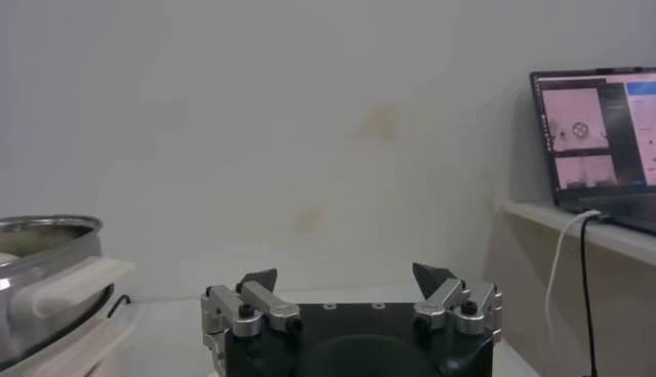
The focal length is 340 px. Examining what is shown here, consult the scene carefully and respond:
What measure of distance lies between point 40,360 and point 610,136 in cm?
87.2

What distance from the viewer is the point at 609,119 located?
2.093ft

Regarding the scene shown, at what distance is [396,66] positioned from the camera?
0.62m

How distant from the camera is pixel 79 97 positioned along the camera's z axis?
582 mm

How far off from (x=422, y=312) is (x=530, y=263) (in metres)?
0.69

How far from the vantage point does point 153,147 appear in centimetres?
60.6

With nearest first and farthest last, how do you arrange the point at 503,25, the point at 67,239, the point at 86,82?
the point at 67,239
the point at 86,82
the point at 503,25

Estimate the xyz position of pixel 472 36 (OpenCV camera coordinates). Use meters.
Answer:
(0.266, -0.299, 0.632)

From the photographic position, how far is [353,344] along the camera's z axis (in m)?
0.13

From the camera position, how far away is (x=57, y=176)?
0.61 m

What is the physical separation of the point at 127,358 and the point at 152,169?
1.026 feet

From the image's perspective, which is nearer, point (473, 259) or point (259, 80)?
point (259, 80)

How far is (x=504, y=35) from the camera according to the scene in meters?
0.64

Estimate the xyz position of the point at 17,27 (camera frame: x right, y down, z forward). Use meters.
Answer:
(-0.519, -0.279, 0.558)

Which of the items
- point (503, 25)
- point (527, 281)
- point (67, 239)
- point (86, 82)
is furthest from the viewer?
point (527, 281)

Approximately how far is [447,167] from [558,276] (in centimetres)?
35.3

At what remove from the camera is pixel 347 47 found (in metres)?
0.61

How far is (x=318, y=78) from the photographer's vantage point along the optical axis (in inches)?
24.15

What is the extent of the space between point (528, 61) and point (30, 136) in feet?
3.06

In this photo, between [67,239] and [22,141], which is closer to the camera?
[67,239]

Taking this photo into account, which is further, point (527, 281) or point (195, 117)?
point (527, 281)

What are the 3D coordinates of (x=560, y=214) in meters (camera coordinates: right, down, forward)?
(0.380, 0.032, 0.555)

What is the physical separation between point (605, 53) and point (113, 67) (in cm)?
93.1
